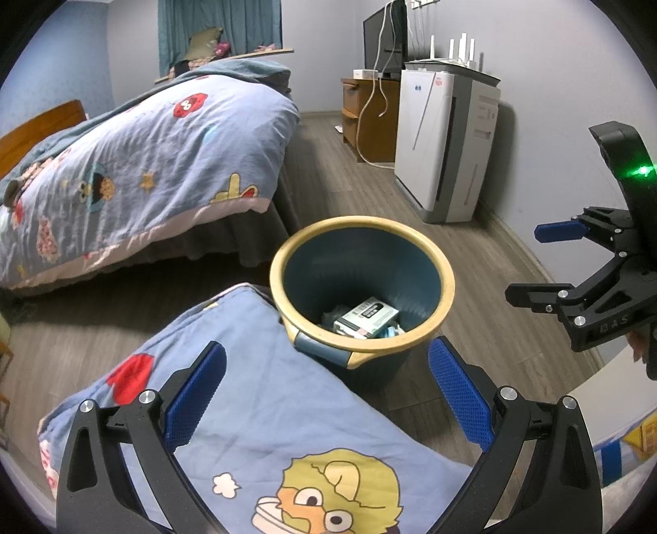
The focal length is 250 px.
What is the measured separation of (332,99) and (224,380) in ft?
9.87

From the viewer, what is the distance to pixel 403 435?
0.21 m

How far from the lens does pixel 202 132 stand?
347 mm

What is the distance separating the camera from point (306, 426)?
225mm

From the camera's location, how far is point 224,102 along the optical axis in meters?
0.35

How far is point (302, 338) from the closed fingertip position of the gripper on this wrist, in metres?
0.16

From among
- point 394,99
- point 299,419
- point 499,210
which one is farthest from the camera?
point 394,99

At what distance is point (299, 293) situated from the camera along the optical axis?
1.391 feet

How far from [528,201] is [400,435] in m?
0.84

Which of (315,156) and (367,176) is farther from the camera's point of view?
(315,156)

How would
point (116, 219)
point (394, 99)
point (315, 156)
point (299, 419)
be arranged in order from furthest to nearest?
point (315, 156), point (394, 99), point (116, 219), point (299, 419)

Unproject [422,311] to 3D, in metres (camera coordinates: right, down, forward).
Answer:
(0.164, 0.070, 0.419)

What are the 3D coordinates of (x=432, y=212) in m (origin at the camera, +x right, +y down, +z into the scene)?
(0.386, -0.217, 0.871)

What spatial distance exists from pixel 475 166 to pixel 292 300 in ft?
2.62

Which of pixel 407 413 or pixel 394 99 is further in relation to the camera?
pixel 394 99

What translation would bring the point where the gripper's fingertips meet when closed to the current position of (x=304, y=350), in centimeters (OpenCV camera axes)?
(-2.7, 5.6, 14.9)

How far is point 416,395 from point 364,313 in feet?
0.70

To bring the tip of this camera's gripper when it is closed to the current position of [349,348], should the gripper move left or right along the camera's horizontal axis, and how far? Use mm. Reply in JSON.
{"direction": "right", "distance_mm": 22}

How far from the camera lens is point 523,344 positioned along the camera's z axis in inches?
20.06

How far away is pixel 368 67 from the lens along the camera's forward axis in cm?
133.7

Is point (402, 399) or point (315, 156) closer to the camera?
point (402, 399)

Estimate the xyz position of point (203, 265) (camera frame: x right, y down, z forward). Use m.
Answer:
(-0.401, -0.018, 0.740)

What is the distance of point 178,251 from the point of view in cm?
52.7

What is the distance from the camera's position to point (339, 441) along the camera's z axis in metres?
0.21

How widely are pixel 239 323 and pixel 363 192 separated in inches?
36.23

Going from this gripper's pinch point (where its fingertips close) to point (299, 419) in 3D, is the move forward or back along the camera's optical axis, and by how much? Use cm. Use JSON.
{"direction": "forward", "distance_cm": 10.0}

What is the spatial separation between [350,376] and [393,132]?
1.34 meters
